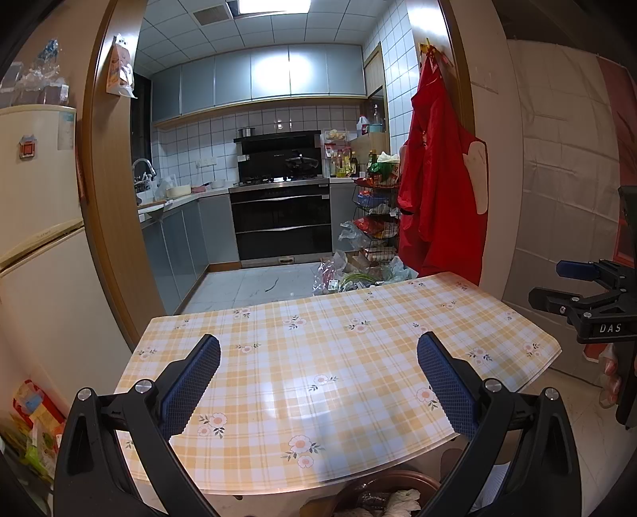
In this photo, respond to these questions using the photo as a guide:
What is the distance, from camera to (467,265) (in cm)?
84.7

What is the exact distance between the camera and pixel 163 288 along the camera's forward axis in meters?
1.335

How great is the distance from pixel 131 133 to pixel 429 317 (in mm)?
3118

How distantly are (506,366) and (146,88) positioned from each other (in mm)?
3573

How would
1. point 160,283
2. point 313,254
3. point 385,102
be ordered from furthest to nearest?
point 313,254, point 385,102, point 160,283

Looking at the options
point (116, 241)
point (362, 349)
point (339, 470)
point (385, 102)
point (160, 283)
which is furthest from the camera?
point (385, 102)

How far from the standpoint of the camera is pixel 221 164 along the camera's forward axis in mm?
2430

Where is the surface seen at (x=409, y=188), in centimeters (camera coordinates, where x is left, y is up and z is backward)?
(-39.1, 32.2, -95.0)

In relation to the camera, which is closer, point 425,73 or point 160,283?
point 425,73

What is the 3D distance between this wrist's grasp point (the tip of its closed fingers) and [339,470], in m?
0.344

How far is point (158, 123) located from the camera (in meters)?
1.879

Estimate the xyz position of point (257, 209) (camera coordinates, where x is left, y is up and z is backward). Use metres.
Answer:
(0.538, 0.493, -2.133)

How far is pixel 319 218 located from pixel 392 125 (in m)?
1.060

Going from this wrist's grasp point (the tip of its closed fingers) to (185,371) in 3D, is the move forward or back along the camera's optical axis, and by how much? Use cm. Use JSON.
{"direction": "back", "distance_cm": 5.0}

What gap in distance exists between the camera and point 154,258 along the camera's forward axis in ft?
4.116

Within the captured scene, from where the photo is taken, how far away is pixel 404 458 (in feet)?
0.978

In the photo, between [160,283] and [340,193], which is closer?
[160,283]

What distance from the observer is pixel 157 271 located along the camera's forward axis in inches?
50.55

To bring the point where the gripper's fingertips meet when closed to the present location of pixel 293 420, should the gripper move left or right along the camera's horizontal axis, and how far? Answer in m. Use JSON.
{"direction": "left", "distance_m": 0.044}

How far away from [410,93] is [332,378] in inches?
64.06

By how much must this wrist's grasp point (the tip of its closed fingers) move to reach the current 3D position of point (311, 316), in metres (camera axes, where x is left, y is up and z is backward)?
(0.016, -0.122, -0.593)

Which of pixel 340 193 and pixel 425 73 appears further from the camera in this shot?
pixel 340 193

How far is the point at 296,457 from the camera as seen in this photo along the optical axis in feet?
1.046

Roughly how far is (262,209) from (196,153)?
1185mm

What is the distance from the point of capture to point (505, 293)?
3.350 ft

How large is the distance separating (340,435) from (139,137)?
3.159m

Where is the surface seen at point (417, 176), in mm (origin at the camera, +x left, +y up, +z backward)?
(-406, 355, -884)
